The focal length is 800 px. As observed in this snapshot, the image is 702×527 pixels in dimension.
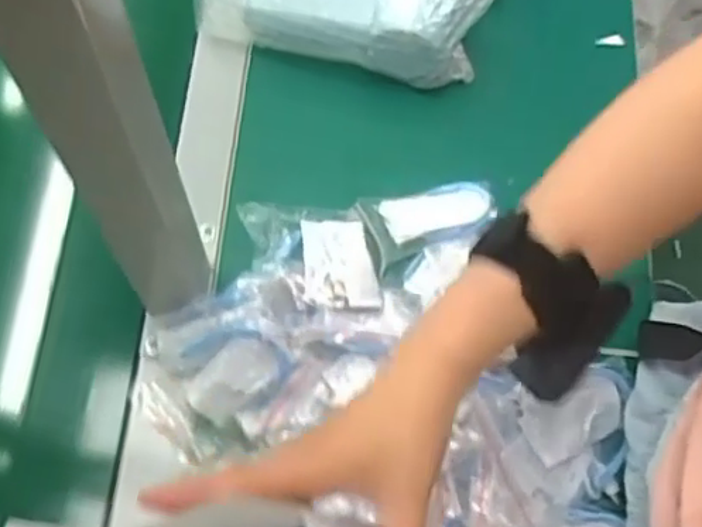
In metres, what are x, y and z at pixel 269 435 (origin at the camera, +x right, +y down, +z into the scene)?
(-0.050, 0.105, 0.482)

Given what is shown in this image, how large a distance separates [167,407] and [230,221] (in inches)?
5.13

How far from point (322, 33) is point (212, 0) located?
8.3 centimetres

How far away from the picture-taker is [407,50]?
0.57 metres

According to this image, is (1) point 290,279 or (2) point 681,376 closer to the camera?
(2) point 681,376

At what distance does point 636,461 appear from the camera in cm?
44.3

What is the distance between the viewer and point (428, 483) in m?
0.35

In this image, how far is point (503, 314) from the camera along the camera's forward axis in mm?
369

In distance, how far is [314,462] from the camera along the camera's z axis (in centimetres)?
33.3

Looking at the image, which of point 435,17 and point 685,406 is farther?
point 435,17

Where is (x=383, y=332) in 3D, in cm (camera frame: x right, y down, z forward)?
(2.0, 4.4, 50.4)

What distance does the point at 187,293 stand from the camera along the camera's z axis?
500mm

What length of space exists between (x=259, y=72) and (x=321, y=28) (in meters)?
0.10

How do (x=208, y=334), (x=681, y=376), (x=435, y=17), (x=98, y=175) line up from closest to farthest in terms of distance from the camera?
(x=98, y=175) → (x=681, y=376) → (x=208, y=334) → (x=435, y=17)

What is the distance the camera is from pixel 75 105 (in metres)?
0.32

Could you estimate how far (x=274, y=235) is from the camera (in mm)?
528

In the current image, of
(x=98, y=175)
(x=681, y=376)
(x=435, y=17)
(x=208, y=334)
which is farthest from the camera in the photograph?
(x=435, y=17)

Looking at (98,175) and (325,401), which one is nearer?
(98,175)

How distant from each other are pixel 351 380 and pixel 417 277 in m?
0.09

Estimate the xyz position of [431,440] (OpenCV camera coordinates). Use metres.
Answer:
(0.036, 0.079, 0.355)

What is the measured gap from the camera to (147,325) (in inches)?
20.21

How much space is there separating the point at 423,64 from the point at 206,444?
30.5 cm

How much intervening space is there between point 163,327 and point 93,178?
0.501 feet
